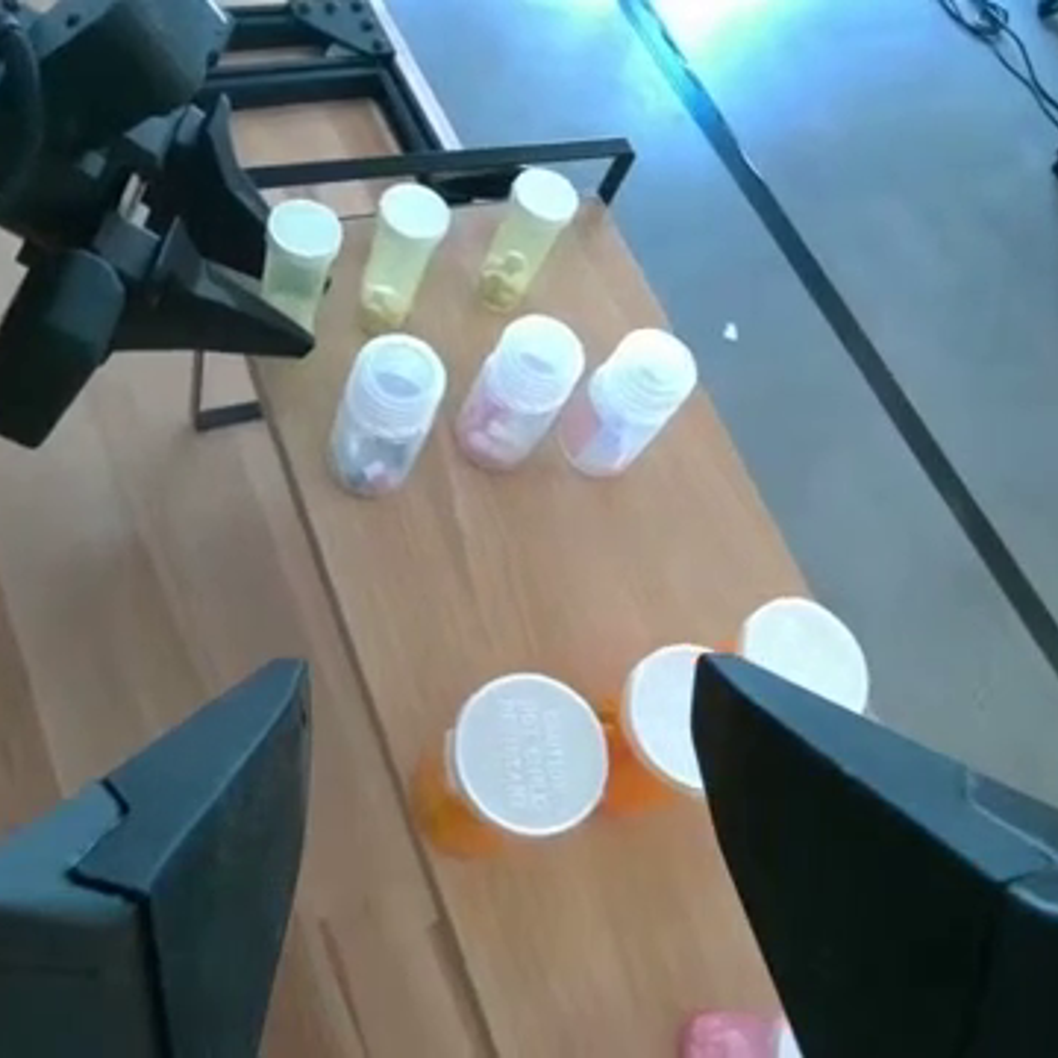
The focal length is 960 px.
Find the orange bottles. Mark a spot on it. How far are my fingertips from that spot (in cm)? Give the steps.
Where the fingertips would meet: pixel (520, 690), depth: about 10.9 cm
Orange bottles: pixel (527, 762), depth: about 26.7 cm
Ahead = object depth - fingertip depth = 26.7 - 10.9 = 15.8 cm
Right of the fingertips: about 1.7 cm
Down from the fingertips: about 4.7 cm
Straight-line distance = sqrt(ahead^2 + right^2 + down^2) = sqrt(15.8^2 + 1.7^2 + 4.7^2) = 16.6 cm
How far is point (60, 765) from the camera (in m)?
0.434
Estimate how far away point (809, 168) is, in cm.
220.3
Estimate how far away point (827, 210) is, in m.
2.153
